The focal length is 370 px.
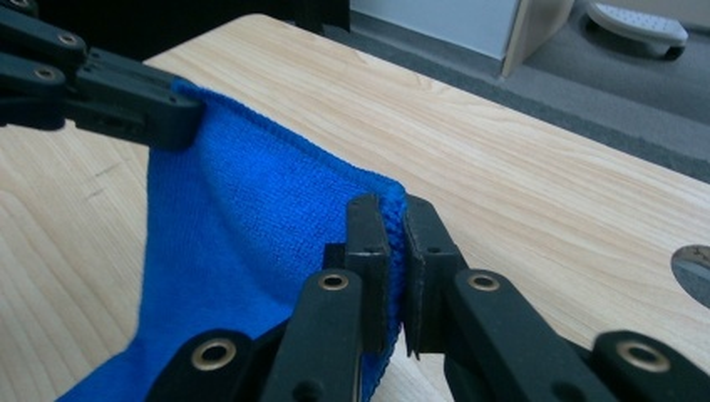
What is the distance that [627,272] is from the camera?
22.5 cm

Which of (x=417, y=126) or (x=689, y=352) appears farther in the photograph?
(x=417, y=126)

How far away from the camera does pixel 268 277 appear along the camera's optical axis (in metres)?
0.14

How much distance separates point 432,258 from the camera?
0.07 metres

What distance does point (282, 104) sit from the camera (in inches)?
14.08

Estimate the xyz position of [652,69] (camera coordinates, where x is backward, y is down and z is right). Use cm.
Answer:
(-135.4, -49.1, 111.7)

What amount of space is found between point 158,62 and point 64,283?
288 mm

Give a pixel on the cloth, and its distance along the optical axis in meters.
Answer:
(243,235), 0.142 meters

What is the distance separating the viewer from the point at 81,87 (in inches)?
4.72

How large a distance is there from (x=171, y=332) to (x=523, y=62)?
1.59 meters

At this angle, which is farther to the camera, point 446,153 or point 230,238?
point 446,153

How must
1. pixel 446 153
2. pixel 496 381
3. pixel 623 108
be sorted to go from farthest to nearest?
1. pixel 623 108
2. pixel 446 153
3. pixel 496 381

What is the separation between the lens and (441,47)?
1.50 meters

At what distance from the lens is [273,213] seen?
135 mm

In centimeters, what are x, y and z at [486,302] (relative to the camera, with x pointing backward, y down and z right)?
(-6.1, 1.7, 2.2)

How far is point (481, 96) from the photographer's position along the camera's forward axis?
1312mm

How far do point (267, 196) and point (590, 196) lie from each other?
0.24 metres

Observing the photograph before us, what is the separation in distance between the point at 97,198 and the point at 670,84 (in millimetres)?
1715
